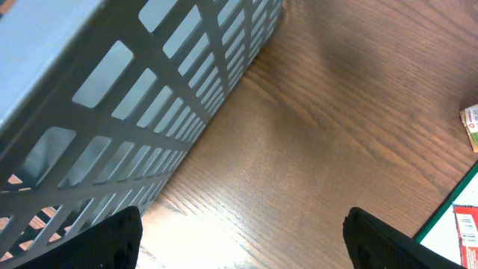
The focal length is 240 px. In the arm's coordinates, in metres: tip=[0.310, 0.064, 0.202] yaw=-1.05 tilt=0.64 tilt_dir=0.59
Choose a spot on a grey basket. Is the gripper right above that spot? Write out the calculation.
Grey basket: pixel (78, 83)
Going straight down, the gripper lands at: (248, 193)
Offset right in the picture ≈ -0.059 m
Offset up in the picture ≈ 0.051 m
Picture right, in the arm's axes = (cos(yaw), sin(yaw)) = (cos(-1.05), sin(-1.05)) = (0.498, -0.867)
Picture up, in the arm's axes = (-sin(yaw), cos(yaw)) = (0.867, 0.498)
Move = offset right · picture right + offset up · picture up = -0.059 · (0.498, -0.867) + 0.051 · (0.867, 0.498) = (0.015, 0.077) m
New position = tip + move = (0.310, 0.064) + (0.015, 0.077) = (0.325, 0.141) m
Length of the move = √(0.015² + 0.077²) = 0.078 m
Lined up (within 0.02 m)? 0.078 ≥ 0.02, so no
